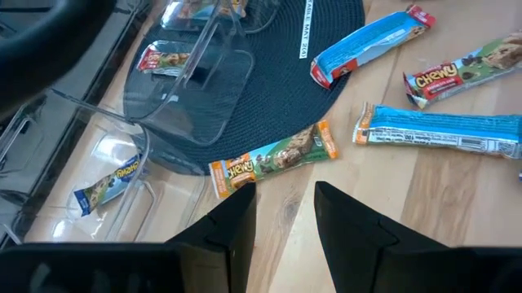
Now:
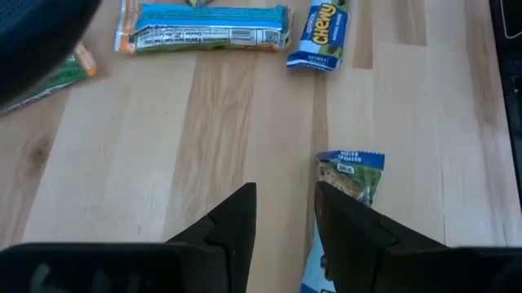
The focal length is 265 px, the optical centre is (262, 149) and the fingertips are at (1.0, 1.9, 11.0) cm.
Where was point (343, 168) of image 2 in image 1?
out of view
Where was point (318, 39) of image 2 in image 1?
out of view
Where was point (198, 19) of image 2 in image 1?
[428, 125]
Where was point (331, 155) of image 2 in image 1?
out of view
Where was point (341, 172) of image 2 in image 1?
out of view
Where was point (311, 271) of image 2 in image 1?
out of view
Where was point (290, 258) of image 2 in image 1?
out of view
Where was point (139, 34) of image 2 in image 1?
[371, 130]
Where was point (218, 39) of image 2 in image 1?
[445, 144]
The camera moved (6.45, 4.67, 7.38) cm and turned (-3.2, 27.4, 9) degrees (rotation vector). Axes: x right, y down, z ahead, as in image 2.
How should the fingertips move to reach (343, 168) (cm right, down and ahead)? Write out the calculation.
Match in image 1: out of view, so can't triangulate
Depth by eye ~ 16.6 cm
Right of the camera = (x - centre x) * depth / focal length = (343 - 262) * 16.6 / 265 = 5.1 cm
Down from the camera = (y - centre y) * depth / focal length = (168 - 149) * 16.6 / 265 = 1.2 cm
Offset = (right, down, depth) - fingertips = (5.1, 1.2, 16.6) - (1.0, 1.9, 11.0) = (4.1, -0.7, 5.6) cm
Is that point where the fingertips would close? no
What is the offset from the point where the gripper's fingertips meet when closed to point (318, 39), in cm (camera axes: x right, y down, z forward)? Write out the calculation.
Match in image 1: out of view, so can't triangulate
Depth by eye ~ 18.9 cm
Right of the camera = (x - centre x) * depth / focal length = (318 - 262) * 18.9 / 265 = 4.0 cm
Down from the camera = (y - centre y) * depth / focal length = (39 - 149) * 18.9 / 265 = -7.8 cm
Offset = (right, down, depth) - fingertips = (4.0, -7.8, 18.9) - (1.0, 1.9, 11.0) = (3.0, -9.7, 7.9) cm
Is that point where the fingertips would close? no
